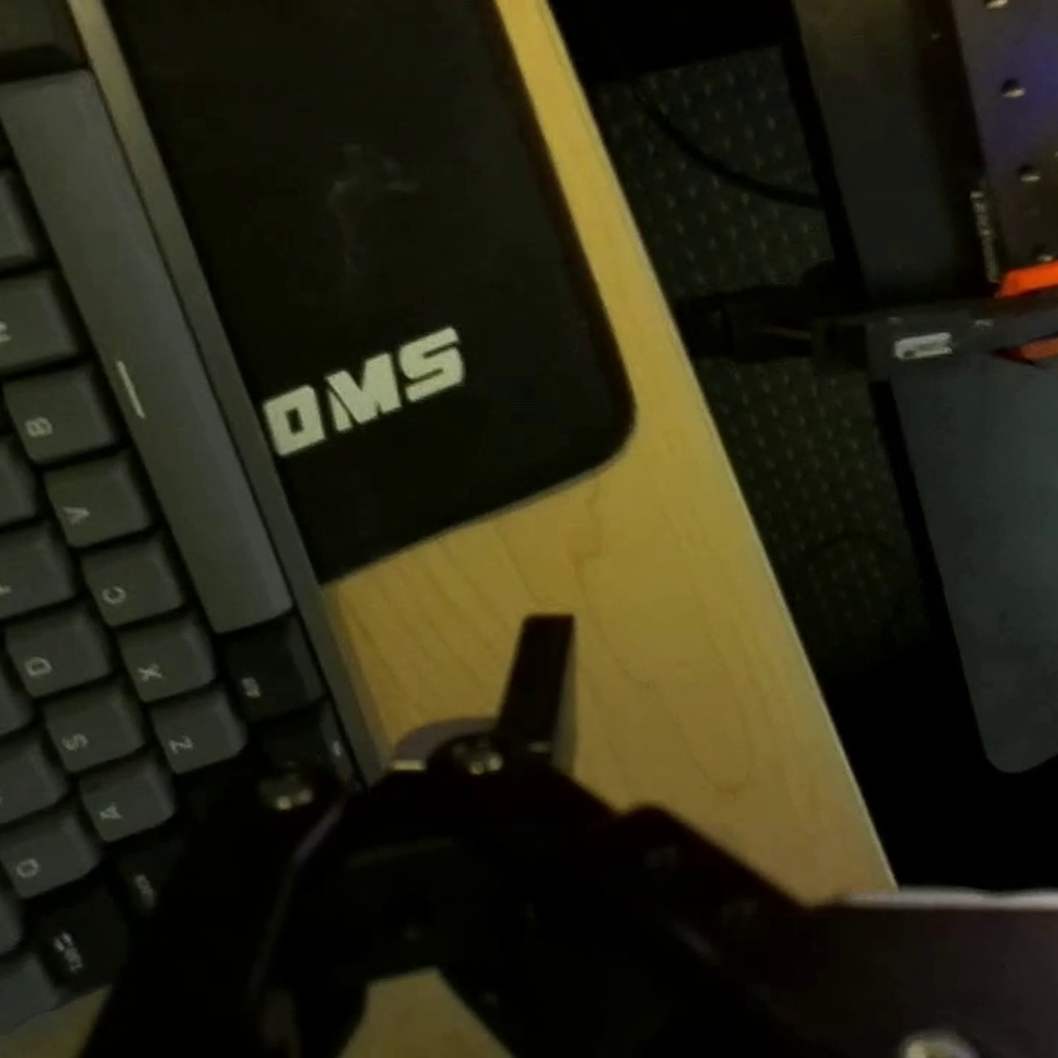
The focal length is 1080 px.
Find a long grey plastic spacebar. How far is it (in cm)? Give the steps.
Location: (52, 112)
Opposite edges: (39, 80), (251, 623)
Apparent size = √((251 − 39)² + (623 − 80)²) = 583 px
Physical size ≈ 11.4 cm
Depth = focal length × physical size / apparent size = 1080 × 11.4 / 583 = 21.1 cm
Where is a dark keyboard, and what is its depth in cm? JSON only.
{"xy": [25, 619], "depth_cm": 22.7}
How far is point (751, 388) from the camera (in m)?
1.121
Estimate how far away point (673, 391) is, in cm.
28.9
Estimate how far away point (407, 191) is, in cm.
24.8
